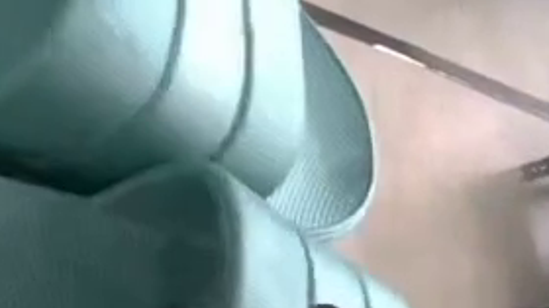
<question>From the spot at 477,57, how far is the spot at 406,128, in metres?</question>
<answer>approximately 0.725 m</answer>
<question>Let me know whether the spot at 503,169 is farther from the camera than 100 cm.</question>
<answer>yes</answer>
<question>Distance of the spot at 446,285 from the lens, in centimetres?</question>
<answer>approximately 211.6 cm</answer>
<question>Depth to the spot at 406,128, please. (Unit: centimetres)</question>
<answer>approximately 225.1 cm</answer>
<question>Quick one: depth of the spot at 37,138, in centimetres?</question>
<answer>approximately 12.2 cm</answer>
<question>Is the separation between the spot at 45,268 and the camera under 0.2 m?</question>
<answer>yes</answer>
